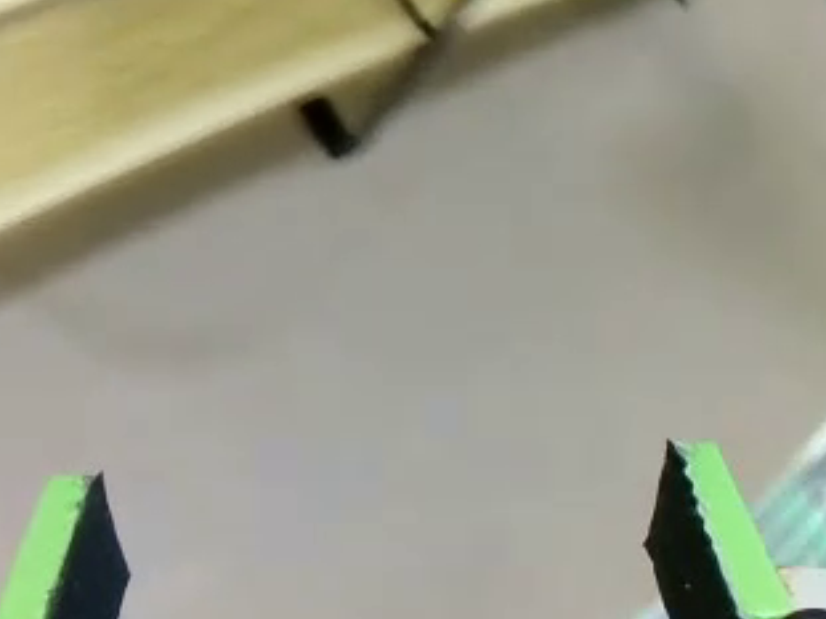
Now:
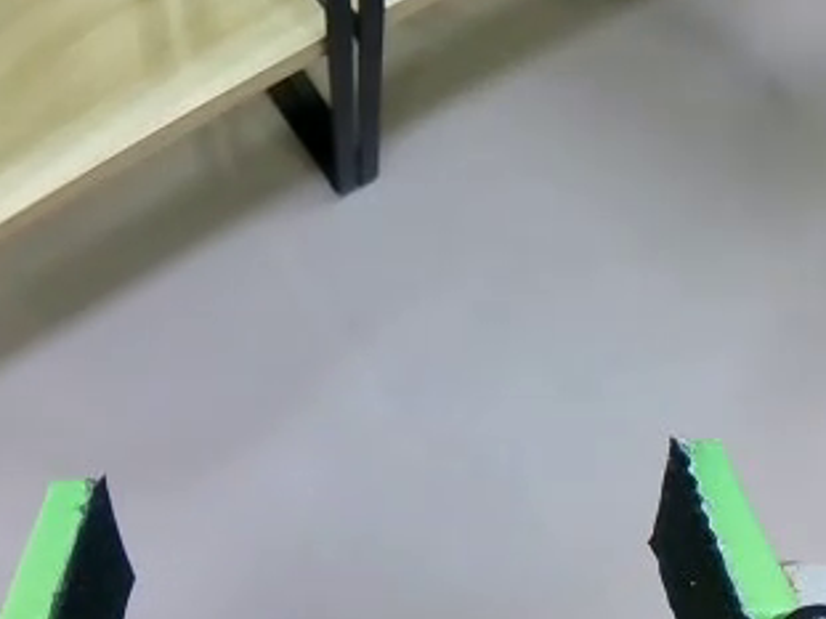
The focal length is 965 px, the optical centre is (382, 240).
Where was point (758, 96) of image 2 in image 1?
[608, 128]
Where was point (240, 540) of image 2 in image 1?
[266, 407]
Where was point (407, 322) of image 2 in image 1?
[381, 257]
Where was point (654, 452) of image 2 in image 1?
[546, 360]
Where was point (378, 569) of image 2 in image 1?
[366, 431]
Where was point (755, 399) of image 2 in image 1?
[609, 330]
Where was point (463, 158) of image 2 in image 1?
[415, 146]
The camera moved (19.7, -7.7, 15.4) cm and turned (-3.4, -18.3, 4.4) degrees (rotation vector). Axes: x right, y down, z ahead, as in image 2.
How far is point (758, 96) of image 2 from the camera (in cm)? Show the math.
Same point in image 1: (608, 128)
Lens distortion: too large to triangulate
Depth ≈ 53.0 cm
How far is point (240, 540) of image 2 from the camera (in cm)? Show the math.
Same point in image 1: (266, 407)
Lens distortion: too large to triangulate
Depth ≈ 45.0 cm
